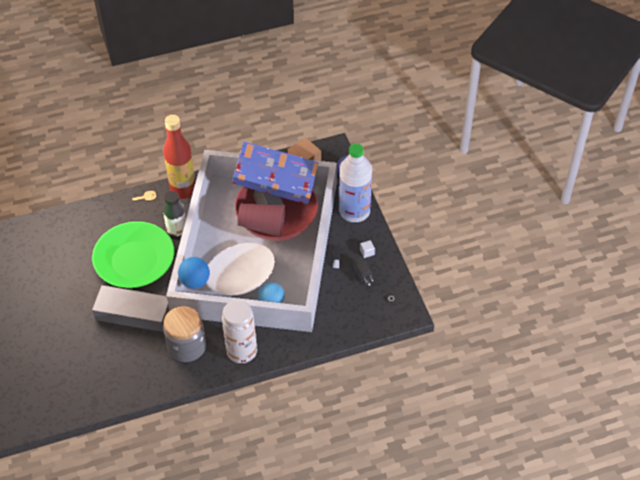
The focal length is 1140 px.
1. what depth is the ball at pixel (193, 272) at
2.33 m
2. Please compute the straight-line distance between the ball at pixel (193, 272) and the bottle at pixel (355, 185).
0.40 m
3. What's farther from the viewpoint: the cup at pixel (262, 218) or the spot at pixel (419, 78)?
the spot at pixel (419, 78)
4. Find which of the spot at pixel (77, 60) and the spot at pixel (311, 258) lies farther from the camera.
the spot at pixel (77, 60)
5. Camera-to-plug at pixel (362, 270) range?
2.42 m
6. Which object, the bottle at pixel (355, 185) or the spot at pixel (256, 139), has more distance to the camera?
the spot at pixel (256, 139)
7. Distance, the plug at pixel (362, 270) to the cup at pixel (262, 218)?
0.24 m
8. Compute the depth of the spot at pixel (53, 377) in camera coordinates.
2.31 m
